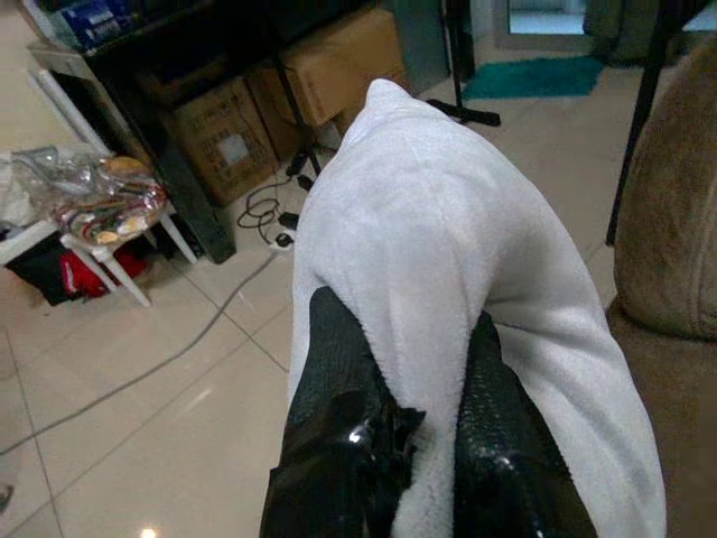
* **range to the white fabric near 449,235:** 2.5 inches.
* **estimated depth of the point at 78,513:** 37.8 inches.
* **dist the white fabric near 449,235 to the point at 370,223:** 0.5 inches.
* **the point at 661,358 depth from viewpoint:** 19.0 inches.
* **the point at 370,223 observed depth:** 2.8 inches.
